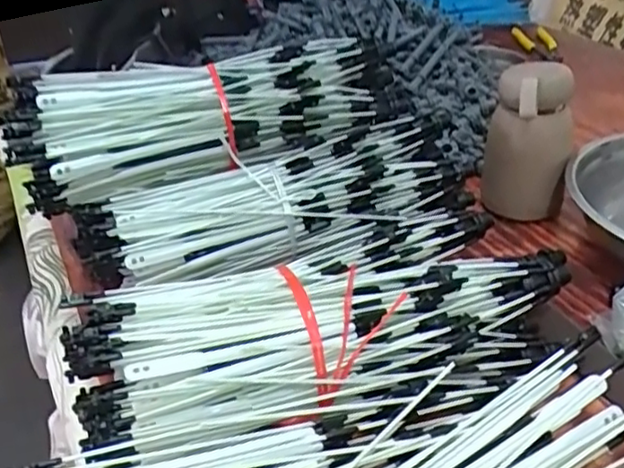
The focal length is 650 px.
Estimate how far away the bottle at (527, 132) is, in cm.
61.8
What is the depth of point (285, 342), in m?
0.404
